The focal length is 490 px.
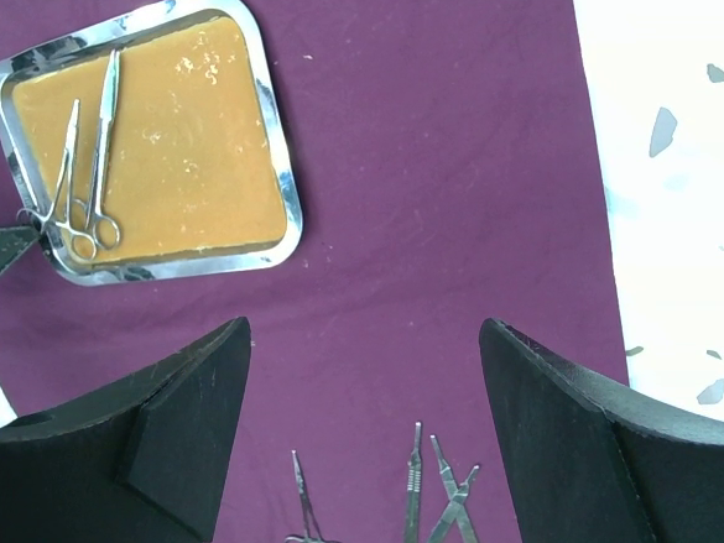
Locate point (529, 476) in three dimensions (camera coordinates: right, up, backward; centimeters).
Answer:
(3.6, -4.4, -10.3)

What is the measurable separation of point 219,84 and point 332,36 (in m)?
0.087

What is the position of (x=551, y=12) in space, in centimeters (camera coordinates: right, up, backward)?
(10.4, 14.3, -26.3)

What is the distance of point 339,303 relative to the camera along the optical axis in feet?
1.187

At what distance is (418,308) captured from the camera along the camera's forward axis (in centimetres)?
34.4

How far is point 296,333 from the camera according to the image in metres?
0.383

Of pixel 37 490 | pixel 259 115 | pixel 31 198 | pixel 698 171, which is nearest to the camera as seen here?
pixel 37 490

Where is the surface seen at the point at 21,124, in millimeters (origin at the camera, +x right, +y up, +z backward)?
(-281, 122, -401)

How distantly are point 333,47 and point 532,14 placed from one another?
0.120 metres

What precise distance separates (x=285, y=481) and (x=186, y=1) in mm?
390

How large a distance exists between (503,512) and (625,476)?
1.178ft

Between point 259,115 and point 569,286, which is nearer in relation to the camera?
point 569,286

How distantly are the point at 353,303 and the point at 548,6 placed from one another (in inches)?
8.78

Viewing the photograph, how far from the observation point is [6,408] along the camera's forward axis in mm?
542

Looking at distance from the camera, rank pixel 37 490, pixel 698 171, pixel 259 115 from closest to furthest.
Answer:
1. pixel 37 490
2. pixel 698 171
3. pixel 259 115

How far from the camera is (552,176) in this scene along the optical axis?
28.9 cm

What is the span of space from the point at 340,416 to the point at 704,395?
255 millimetres

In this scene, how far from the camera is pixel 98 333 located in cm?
45.3

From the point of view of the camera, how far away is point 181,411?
3.71 inches

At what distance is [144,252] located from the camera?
0.403 m

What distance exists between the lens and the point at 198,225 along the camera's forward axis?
1.238 feet

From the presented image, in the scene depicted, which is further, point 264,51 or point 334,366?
point 334,366

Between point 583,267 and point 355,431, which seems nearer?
point 583,267
